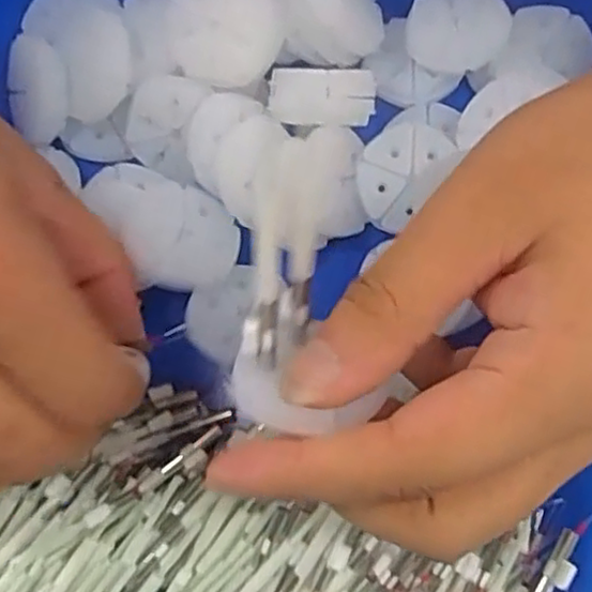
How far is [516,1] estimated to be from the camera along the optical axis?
0.878 feet

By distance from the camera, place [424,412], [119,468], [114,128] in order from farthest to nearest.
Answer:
[114,128] > [119,468] > [424,412]

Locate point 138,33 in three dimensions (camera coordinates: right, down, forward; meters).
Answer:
(-0.053, -0.091, 0.266)

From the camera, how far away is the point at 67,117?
0.899ft

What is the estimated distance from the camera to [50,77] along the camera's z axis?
27.1cm

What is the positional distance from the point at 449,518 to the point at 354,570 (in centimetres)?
6.4

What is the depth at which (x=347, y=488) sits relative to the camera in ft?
0.50

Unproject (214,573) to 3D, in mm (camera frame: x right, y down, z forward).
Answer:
(-25, 89, 229)

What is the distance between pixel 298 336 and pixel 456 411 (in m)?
0.05

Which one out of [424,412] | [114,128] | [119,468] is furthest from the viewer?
[114,128]

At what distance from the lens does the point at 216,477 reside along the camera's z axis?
0.549ft

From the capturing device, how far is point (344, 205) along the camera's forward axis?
0.26 meters

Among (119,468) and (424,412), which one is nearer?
(424,412)

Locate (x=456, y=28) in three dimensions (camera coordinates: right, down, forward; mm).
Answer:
(60, -98, 265)

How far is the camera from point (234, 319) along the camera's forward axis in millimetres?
252

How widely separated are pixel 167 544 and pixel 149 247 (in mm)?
96

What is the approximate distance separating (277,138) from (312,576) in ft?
0.48

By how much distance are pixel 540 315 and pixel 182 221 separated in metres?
0.14

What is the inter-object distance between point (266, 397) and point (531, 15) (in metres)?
0.18

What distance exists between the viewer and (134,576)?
0.763 feet

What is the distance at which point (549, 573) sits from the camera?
203 millimetres
